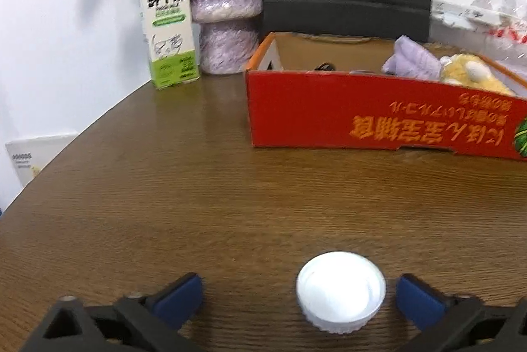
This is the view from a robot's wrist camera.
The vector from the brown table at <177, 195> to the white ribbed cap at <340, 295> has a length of 5.9 in.
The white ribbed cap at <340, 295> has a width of 1.7 in.
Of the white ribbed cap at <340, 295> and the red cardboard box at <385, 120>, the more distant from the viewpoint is the red cardboard box.
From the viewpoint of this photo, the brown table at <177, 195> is 8.9 in away.
